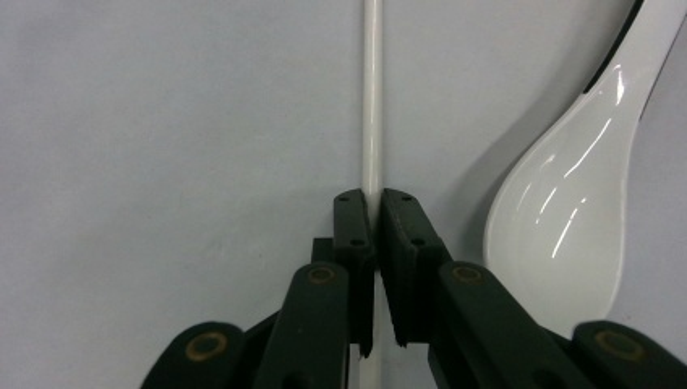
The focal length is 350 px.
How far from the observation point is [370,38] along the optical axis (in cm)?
10.5

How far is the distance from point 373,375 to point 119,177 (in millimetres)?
97

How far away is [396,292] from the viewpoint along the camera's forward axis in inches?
3.03

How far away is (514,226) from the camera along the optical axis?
0.091 m

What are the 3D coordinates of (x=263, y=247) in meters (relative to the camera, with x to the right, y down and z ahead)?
(-0.025, 0.016, 0.110)

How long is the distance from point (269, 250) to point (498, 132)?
81 mm

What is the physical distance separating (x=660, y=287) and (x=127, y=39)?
0.188 m

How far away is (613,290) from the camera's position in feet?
0.319

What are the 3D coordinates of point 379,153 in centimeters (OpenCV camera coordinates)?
(1.1, -1.3, 10.9)

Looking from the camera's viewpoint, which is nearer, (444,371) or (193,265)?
(444,371)

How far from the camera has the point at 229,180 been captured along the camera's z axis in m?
0.108

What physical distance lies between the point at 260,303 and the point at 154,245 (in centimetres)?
3.7

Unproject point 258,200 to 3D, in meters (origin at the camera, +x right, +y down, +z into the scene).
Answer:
(-0.026, 0.002, 0.109)

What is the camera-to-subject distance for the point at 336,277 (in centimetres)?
6.5

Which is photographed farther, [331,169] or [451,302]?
[331,169]

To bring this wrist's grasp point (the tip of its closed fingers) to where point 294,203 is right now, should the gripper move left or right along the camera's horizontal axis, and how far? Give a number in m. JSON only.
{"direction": "left", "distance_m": 0.025}

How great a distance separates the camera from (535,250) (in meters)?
0.091

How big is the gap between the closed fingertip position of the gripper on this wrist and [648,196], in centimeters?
9.1

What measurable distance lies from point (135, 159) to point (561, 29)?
137 mm

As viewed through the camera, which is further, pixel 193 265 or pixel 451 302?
pixel 193 265

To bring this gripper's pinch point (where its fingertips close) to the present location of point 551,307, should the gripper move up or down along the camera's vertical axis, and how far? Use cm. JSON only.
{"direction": "down", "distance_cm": 2.3}

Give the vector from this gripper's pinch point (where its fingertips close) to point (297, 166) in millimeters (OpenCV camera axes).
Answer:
(-24, -16, -5)

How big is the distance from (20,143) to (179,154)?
46 mm

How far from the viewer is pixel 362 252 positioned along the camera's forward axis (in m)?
0.073

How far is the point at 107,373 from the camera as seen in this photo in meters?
0.111
